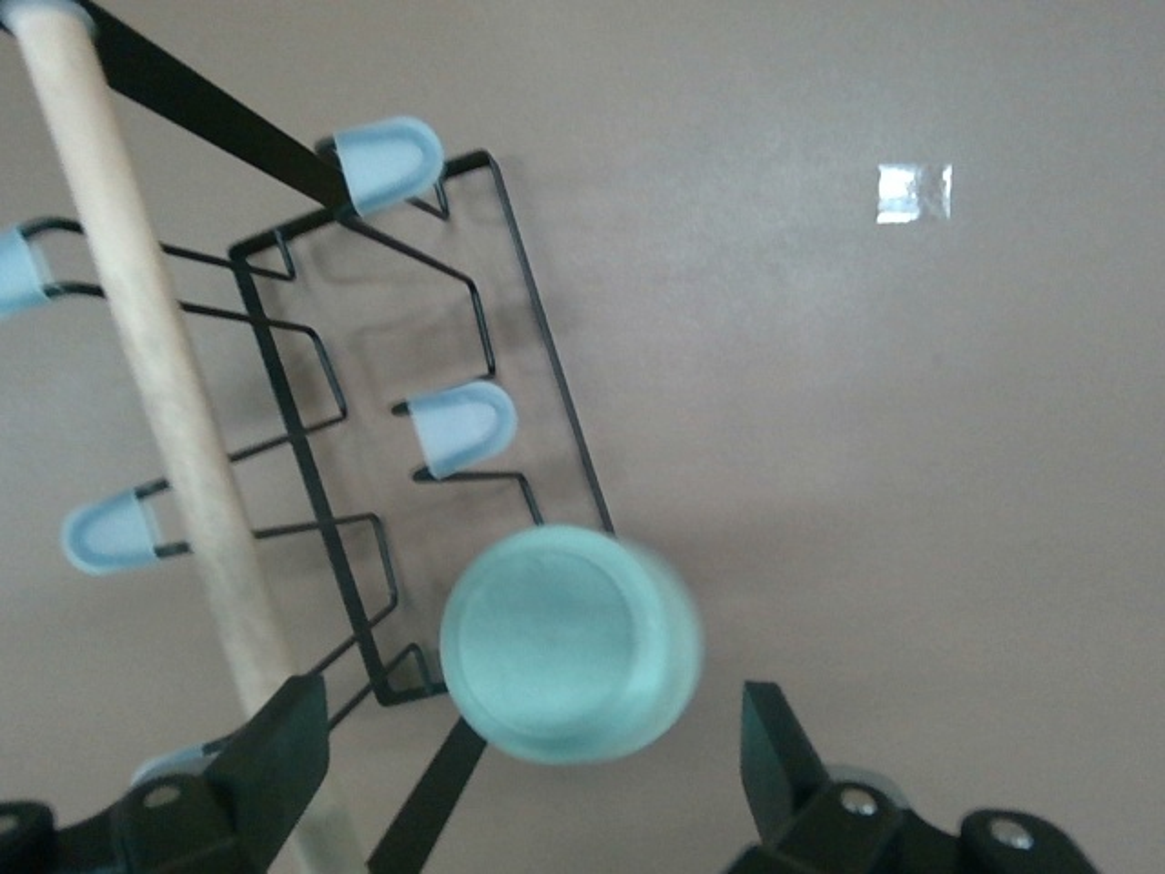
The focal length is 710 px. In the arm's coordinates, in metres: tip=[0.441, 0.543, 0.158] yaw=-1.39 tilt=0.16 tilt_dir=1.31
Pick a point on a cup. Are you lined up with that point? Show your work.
Cup: at (568, 641)
Spot straight below the gripper: (576, 624)
Error right in the picture ≈ -0.002 m
Error up in the picture ≈ -0.006 m
Picture right, in the arm's axes = (cos(yaw), sin(yaw)) = (cos(-1.39), sin(-1.39)) = (0.180, -0.984)
Picture up, in the arm's axes = (-sin(yaw), cos(yaw)) = (0.984, 0.180)
Move = error right × picture right + error up × picture up = -0.002 × (0.180, -0.984) + (-0.006) × (0.984, 0.180) = (-0.006, 0.001) m
Goal = tip + move = (0.441, 0.543) + (-0.006, 0.001) = (0.435, 0.544) m
Length of the move = √((-0.006)² + 0.001²) = 0.006 m
Lined up (within 0.02 m)? 0.006 < 0.02, so yes
